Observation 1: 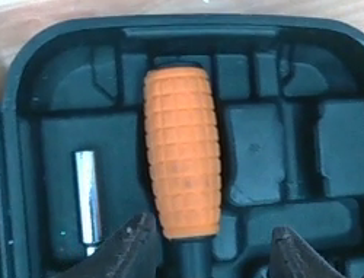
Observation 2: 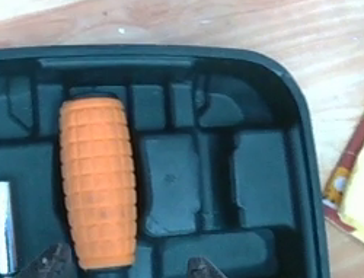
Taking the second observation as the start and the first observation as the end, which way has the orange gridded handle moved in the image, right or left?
Right.

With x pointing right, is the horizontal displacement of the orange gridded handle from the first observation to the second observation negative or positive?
Negative.

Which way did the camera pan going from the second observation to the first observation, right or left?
Left.

